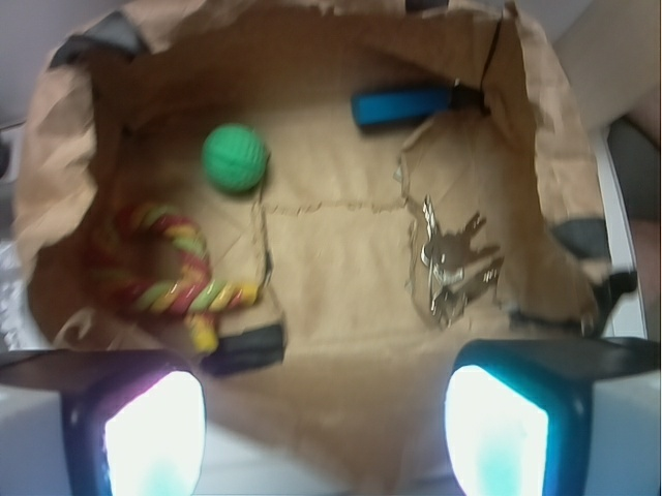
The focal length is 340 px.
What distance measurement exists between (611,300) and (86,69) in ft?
0.781

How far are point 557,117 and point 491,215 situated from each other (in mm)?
106

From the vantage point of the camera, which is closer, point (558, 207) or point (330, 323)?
point (558, 207)

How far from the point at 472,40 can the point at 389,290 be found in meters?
0.155

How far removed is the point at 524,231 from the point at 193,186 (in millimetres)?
227

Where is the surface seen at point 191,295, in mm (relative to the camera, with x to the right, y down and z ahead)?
(-68, 23, 186)

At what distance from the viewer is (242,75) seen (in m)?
0.223

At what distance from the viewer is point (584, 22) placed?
0.206 meters

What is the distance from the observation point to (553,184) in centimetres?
14.3

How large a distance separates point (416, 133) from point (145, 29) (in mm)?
172

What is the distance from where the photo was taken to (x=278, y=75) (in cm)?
22.8

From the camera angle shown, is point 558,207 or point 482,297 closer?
point 558,207

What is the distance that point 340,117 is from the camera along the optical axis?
0.251 metres

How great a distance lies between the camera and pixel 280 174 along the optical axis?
0.245 m

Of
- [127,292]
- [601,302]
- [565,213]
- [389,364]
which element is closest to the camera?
[601,302]

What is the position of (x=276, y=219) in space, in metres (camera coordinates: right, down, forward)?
(-0.027, -0.023, 0.239)

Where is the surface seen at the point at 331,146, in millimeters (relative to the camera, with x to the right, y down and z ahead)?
(12, -78, 249)

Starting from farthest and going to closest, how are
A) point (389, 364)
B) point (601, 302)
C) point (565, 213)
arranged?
point (389, 364)
point (565, 213)
point (601, 302)

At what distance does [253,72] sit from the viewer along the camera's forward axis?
0.731 feet

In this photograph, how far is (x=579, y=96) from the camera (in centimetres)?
23.4

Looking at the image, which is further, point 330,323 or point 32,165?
point 330,323

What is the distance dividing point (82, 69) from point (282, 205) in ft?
0.452

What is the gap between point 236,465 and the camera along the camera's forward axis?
218mm
